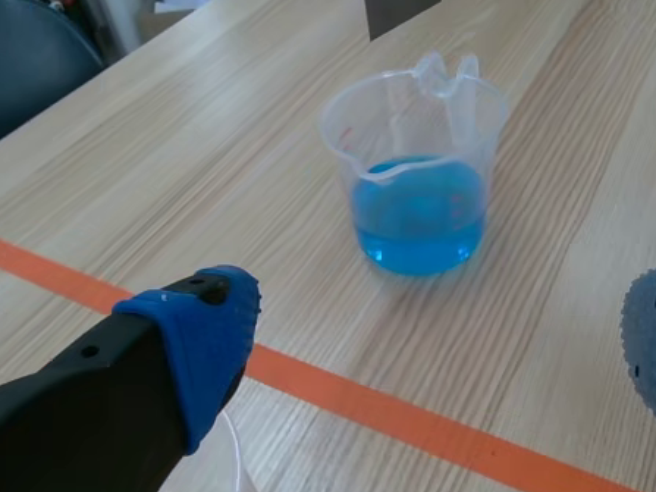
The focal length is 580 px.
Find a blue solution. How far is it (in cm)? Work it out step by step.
Position in the image: (418, 221)
Edges: (356, 234), (484, 208)
Size in pixels = √((484 - 356)² + (234 - 208)²) = 131 px
Real size ≈ 7.1 cm
Distance = focal length · real size / size in pixels = 580 · 7.1 / 131 = 31.4 cm
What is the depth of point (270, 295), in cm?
33.5
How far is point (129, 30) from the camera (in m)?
2.21
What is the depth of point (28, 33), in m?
0.54
